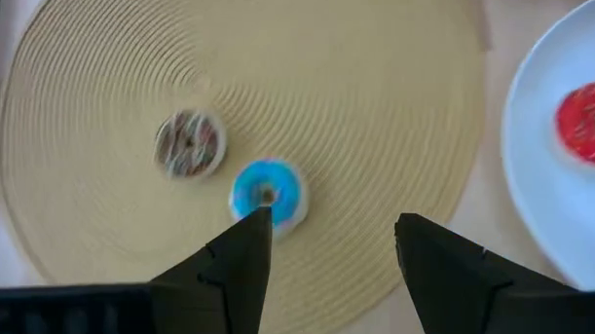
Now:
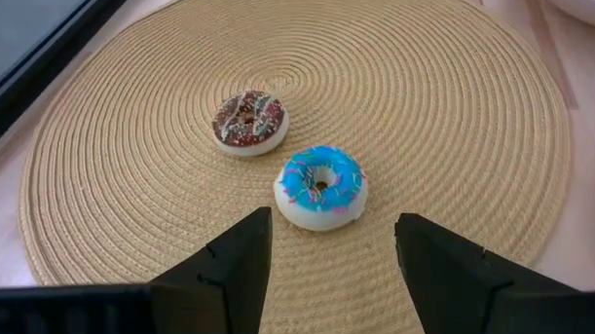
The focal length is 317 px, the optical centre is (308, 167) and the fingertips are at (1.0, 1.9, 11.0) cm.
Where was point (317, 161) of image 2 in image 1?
[260, 180]
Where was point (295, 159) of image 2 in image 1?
[240, 179]
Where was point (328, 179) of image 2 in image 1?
[272, 195]
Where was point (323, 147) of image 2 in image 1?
[263, 163]
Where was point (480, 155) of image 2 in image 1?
[397, 144]
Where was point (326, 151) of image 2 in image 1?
[266, 168]
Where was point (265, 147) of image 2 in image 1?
[209, 171]
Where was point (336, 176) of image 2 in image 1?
[278, 190]
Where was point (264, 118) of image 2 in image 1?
[200, 145]
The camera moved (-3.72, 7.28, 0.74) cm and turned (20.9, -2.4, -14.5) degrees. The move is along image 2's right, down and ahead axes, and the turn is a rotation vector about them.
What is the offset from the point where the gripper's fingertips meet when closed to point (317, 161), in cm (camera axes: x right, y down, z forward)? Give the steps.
Same point in image 1: (260, 180)
Lens distortion: small
Without the rotation = (260, 180) rotated by (-20.9, 2.4, 14.5) degrees = (253, 289)
Parallax in y = 289 − 161 = 128 px
Pixels from centre = 289 − 167 = 122 px
Depth = (focal length × move down − pixels from centre × move ahead) / parallax = (317 × 7.28 − 122 × 0.74) / 128 = (2307.76 − 90.28) / 128 = 2217.48 / 128 = 17.3 cm
Right of the camera = (x − centre x) × depth / focal length = (317 − 308) × 17.3 / 317 = 0.5 cm
Down from the camera = (y − centre y) × depth / focal length = (161 − 167) × 17.3 / 317 = -0.3 cm
From the fingertips = (right, down, depth) − fingertips = (0.5, -0.3, 17.3) − (1.0, 1.9, 11.0) = (-0.5, -2.2, 6.3) cm
Between the fingers? no
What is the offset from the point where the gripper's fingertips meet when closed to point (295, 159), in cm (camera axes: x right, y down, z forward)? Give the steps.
Same point in image 1: (240, 179)
Lens distortion: small
Without the rotation = (240, 179) rotated by (-20.9, 2.4, 14.5) degrees = (233, 282)
Parallax in y = 282 − 159 = 123 px
Pixels from centre = 282 − 167 = 115 px
Depth = (focal length × move down − pixels from centre × move ahead) / parallax = (317 × 7.28 − 115 × 0.74) / 123 = (2307.76 − 85.1) / 123 = 2222.66 / 123 = 18.1 cm
Right of the camera = (x − centre x) × depth / focal length = (295 − 308) × 18.1 / 317 = -0.7 cm
Down from the camera = (y − centre y) × depth / focal length = (159 − 167) × 18.1 / 317 = -0.5 cm
From the fingertips = (right, down, depth) − fingertips = (-0.7, -0.5, 18.1) − (1.0, 1.9, 11.0) = (-1.7, -2.4, 7.1) cm
Between the fingers? no
